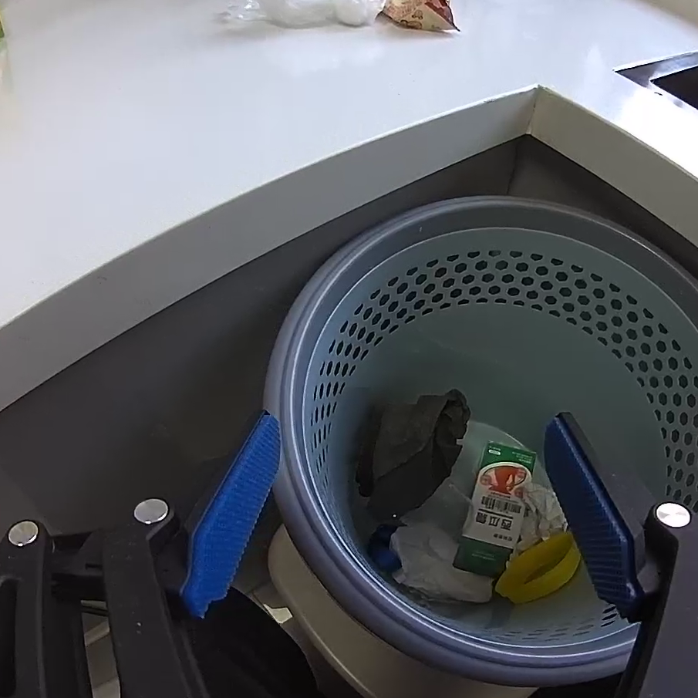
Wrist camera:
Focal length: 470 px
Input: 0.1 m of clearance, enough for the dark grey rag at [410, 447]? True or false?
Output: True
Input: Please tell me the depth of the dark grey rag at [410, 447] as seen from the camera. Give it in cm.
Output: Maybe 32.1 cm.
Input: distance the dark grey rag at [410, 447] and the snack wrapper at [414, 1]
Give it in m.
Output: ~0.328 m
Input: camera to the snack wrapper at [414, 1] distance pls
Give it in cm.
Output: 30.7 cm or so.
